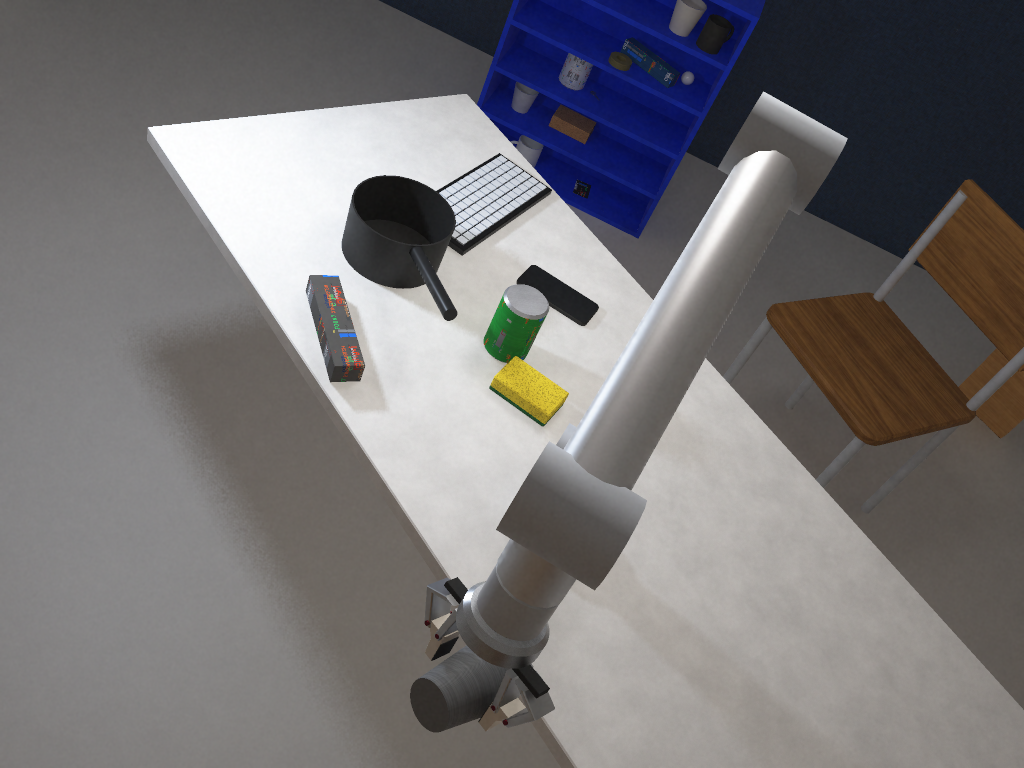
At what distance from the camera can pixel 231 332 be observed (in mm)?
2412

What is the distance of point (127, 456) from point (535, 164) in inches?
68.80

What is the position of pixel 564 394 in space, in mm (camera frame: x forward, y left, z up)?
(1497, -80, -16)

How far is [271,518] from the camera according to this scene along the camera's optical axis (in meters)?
2.11

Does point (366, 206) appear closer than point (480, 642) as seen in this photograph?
No

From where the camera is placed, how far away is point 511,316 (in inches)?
57.92

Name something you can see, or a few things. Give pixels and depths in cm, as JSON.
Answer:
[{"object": "box", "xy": [335, 329], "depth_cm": 142.0}, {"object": "keyboard", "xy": [489, 200], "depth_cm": 178.2}]

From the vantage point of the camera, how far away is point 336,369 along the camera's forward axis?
1379mm

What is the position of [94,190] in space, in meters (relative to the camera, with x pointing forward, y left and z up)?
(2.578, 1.101, 0.510)

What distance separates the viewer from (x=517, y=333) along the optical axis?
148.8 cm

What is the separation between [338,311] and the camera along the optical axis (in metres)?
1.45

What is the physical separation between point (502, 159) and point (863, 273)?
214.5 centimetres

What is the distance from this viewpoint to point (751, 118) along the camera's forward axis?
84.1cm

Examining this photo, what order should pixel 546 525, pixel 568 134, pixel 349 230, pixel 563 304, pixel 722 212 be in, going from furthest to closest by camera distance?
1. pixel 568 134
2. pixel 563 304
3. pixel 349 230
4. pixel 722 212
5. pixel 546 525

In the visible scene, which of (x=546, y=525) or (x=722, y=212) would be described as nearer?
(x=546, y=525)

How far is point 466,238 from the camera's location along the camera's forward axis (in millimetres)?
1690

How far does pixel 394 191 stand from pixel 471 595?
991 mm

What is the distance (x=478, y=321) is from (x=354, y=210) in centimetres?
26.3
